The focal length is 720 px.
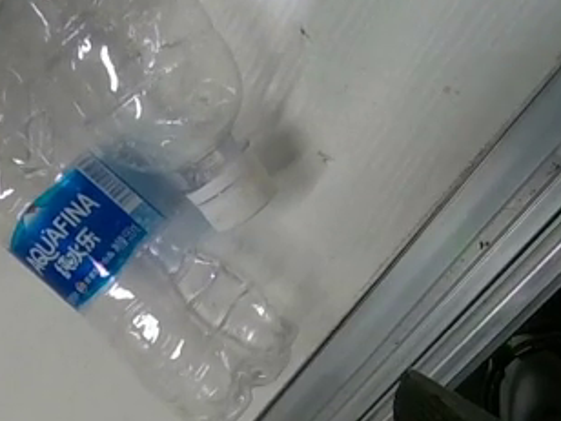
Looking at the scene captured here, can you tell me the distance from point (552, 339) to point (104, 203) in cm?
19.0

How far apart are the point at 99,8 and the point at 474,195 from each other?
173 millimetres

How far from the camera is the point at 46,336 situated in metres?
0.377

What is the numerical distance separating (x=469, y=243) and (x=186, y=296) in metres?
0.133

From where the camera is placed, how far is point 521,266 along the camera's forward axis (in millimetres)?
316

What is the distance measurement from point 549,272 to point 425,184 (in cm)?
6.6

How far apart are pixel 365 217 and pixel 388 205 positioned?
0.012m

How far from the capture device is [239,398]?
30.1 centimetres

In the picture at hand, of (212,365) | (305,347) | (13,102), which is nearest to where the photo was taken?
(212,365)

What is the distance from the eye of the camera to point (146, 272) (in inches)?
12.53

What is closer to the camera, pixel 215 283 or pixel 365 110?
pixel 365 110

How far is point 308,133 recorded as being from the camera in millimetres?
305

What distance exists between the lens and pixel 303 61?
29.3cm

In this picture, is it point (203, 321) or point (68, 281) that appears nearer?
point (68, 281)

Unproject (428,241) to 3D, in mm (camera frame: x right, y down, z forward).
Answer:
(63, 14, 316)

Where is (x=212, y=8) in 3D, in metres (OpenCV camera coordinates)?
(-0.028, -0.079, 0.292)

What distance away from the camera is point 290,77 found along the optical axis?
0.297m

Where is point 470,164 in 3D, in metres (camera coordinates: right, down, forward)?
(0.075, -0.017, 0.298)

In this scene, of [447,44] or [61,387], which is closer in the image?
[447,44]

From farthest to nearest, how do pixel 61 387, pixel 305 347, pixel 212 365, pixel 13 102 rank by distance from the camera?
1. pixel 61 387
2. pixel 305 347
3. pixel 13 102
4. pixel 212 365

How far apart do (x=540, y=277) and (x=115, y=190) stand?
18.3 centimetres

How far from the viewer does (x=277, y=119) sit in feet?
0.999

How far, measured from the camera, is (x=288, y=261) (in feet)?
1.082
